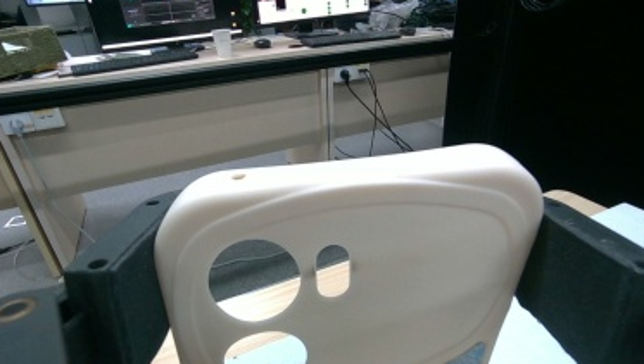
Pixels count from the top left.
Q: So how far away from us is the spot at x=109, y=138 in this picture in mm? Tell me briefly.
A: About 1433 mm.
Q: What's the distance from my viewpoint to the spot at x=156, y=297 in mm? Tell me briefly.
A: 77 mm, roughly.
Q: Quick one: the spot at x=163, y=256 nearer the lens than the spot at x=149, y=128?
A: yes
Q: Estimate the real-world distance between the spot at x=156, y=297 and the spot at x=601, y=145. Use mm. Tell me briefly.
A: They're about 1368 mm apart.
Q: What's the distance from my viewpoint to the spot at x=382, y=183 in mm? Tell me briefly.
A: About 75 mm from the camera.
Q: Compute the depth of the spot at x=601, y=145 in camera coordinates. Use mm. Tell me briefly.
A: 1125 mm, roughly.
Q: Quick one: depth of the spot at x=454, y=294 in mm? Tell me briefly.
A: The depth is 87 mm.
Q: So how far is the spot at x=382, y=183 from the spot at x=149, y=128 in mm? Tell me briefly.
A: That's roughly 1579 mm.
